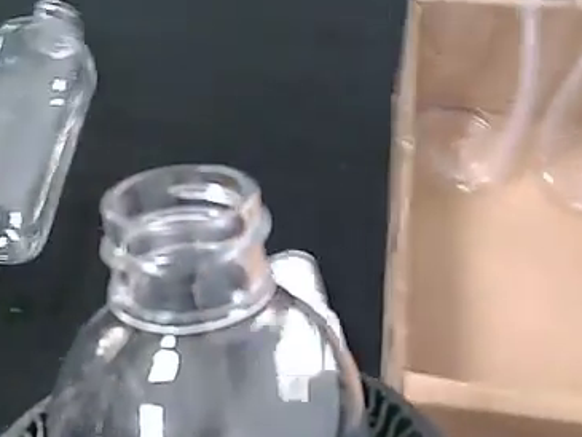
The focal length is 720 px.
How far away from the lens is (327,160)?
26.1cm

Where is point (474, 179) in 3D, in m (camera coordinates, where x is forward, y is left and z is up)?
(0.260, -0.064, 0.014)

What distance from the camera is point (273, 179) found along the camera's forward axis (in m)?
0.256

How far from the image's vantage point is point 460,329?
232mm

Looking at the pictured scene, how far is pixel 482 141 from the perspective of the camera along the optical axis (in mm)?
267

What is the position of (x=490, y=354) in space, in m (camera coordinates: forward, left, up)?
(0.228, -0.062, -0.043)

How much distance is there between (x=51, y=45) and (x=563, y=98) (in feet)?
0.600

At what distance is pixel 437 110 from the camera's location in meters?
0.272

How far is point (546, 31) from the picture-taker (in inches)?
9.55

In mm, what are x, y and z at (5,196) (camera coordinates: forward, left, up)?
(229, 91, 7)

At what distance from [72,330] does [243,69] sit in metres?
0.120

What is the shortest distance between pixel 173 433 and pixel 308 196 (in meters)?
0.168

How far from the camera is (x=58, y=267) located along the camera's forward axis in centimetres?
23.8

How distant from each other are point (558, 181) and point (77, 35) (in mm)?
184

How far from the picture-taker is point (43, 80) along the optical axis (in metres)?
0.256

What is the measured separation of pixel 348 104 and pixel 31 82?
11.4cm

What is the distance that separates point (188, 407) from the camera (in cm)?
9.1

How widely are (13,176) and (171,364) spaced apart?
0.536ft
